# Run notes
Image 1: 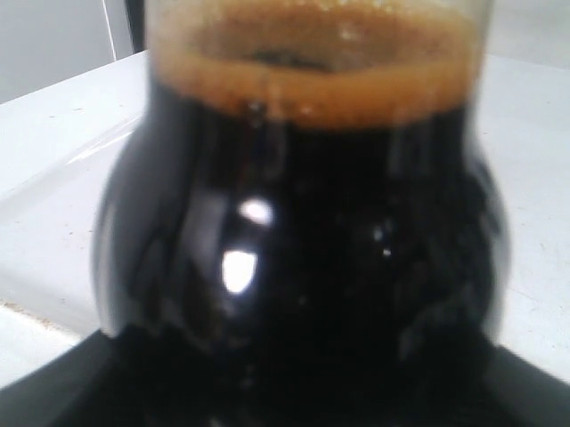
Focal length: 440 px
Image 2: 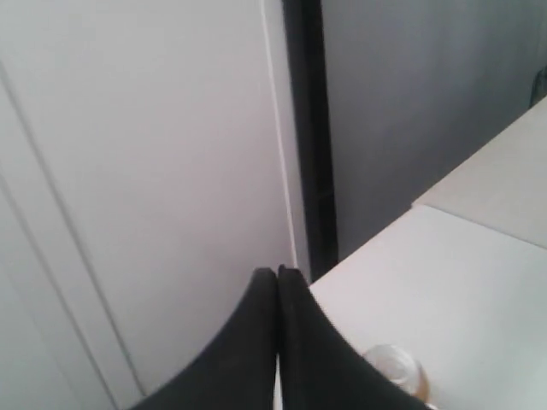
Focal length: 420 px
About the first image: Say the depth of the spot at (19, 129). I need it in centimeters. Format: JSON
{"estimate_cm": 42.0}
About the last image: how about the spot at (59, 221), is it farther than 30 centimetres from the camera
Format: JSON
{"estimate": true}
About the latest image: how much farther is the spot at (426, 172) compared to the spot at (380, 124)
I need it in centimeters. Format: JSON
{"estimate_cm": 26.5}
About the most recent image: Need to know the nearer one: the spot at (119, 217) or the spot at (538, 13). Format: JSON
{"estimate": "spot at (119, 217)"}
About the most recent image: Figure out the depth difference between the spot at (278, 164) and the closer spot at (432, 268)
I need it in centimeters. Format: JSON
{"estimate_cm": 38.8}
